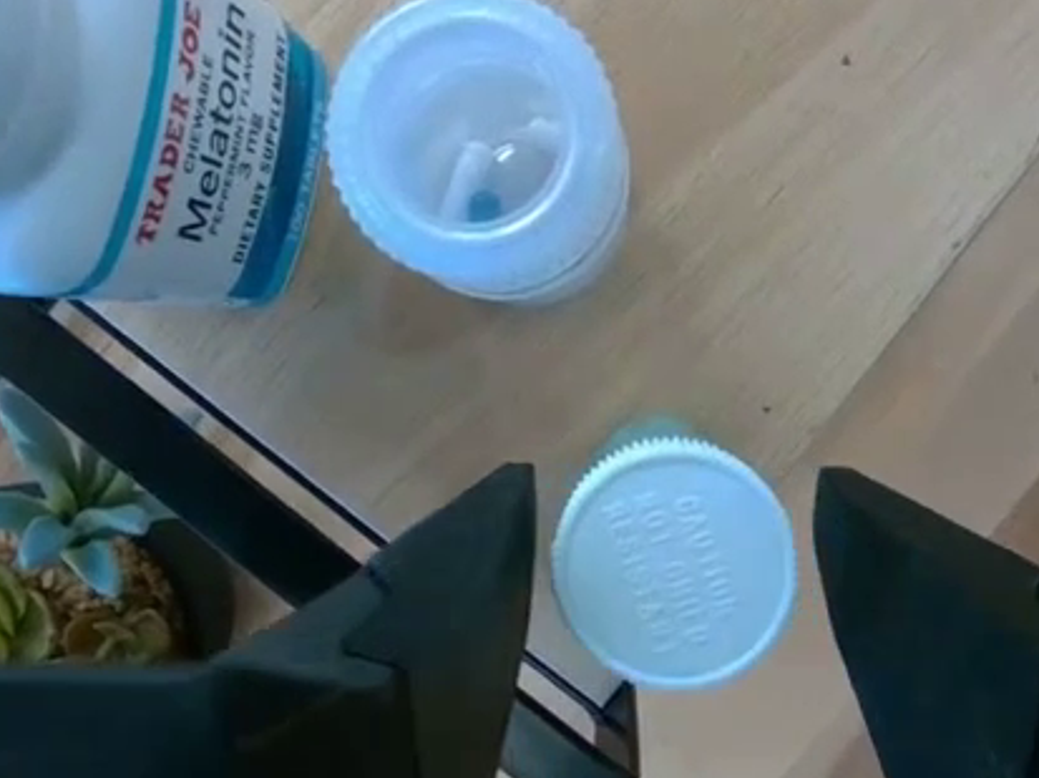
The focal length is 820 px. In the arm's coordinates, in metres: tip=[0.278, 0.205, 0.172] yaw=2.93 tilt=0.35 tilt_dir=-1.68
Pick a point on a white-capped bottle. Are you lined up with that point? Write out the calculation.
White-capped bottle: pixel (672, 562)
Spot straight below the gripper: (692, 507)
Offset right in the image ≈ -0.004 m
Offset up in the image ≈ -0.002 m
Image right, in the arm's axes = (cos(yaw), sin(yaw)) = (cos(2.93), sin(2.93)) = (-0.978, 0.210)
Image up, in the arm's axes = (-sin(yaw), cos(yaw)) = (-0.210, -0.978)
Move = offset right · image right + offset up · image up = -0.004 · (-0.978, 0.210) + (-0.002) · (-0.210, -0.978) = (0.004, 0.001) m
Goal = tip + move = (0.278, 0.205) + (0.004, 0.001) = (0.282, 0.206) m
Length of the move = √(0.004² + 0.001²) = 0.004 m
Lined up (within 0.02 m)? 0.004 < 0.02, so yes
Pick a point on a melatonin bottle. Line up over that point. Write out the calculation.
Melatonin bottle: pixel (33, 79)
Spot straight below the gripper: (692, 507)
Offset right in the image ≈ -0.065 m
Offset up in the image ≈ 0.046 m
Image right, in the arm's axes = (cos(yaw), sin(yaw)) = (cos(2.93), sin(2.93)) = (-0.978, 0.210)
Image up, in the arm's axes = (-sin(yaw), cos(yaw)) = (-0.210, -0.978)
Move = offset right · image right + offset up · image up = -0.065 · (-0.978, 0.210) + 0.046 · (-0.210, -0.978) = (0.054, -0.059) m
Goal = tip + move = (0.278, 0.205) + (0.054, -0.059) = (0.332, 0.146) m
Length of the move = √(0.054² + (-0.059)²) = 0.080 m
Lined up to begin with (within 0.02 m)? 0.080 ≥ 0.02, so no
